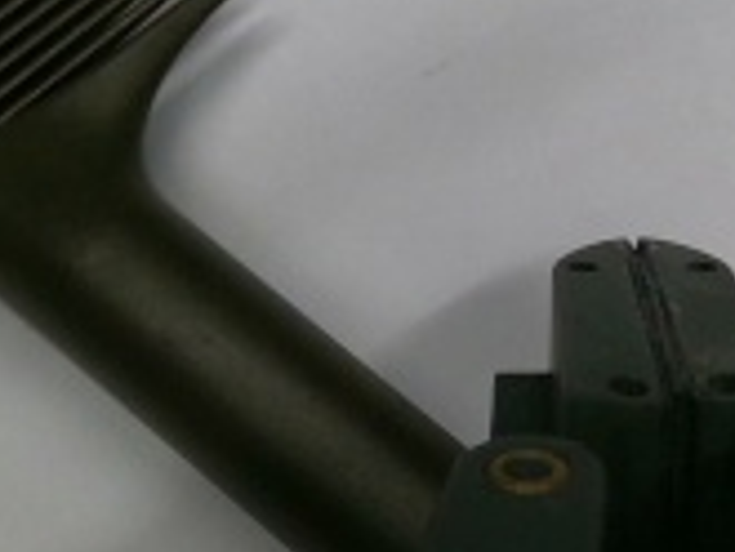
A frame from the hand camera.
sensor-to-surface at column 590, row 51 distance - 12.7 cm
the surface at column 510, row 126 or the surface at column 300, row 523 in front - the surface at column 300, row 523
the surface at column 60, row 131 depth estimate - 10.5 cm
camera-to-surface at column 122, row 153 distance - 10.5 cm
measured depth of the surface at column 603, row 153 - 12.2 cm
